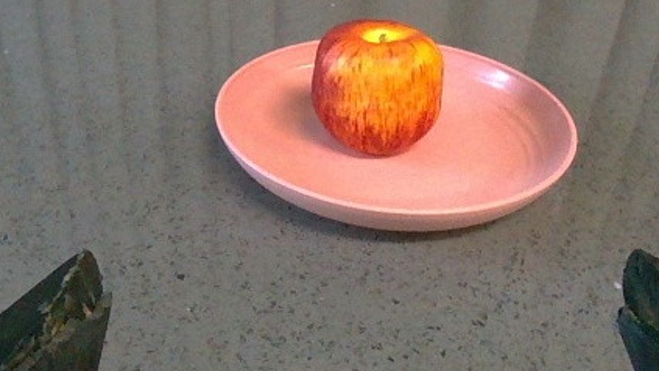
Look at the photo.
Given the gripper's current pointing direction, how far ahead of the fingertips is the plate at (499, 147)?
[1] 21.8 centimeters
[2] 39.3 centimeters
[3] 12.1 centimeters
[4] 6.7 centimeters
1
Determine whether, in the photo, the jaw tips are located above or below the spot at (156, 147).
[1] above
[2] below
2
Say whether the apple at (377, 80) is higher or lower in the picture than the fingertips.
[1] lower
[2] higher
2
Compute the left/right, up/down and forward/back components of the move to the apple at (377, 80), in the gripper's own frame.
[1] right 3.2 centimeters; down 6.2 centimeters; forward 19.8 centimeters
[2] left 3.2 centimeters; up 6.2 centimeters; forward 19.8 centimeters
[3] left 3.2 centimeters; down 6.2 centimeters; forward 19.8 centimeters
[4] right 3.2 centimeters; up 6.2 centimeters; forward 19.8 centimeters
1
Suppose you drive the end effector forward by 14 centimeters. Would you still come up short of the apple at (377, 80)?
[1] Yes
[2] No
1
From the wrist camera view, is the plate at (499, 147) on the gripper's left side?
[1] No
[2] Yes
1
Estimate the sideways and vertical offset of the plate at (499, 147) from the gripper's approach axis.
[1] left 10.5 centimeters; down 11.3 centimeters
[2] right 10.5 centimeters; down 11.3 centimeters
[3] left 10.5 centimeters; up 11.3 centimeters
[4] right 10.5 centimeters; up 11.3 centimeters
2
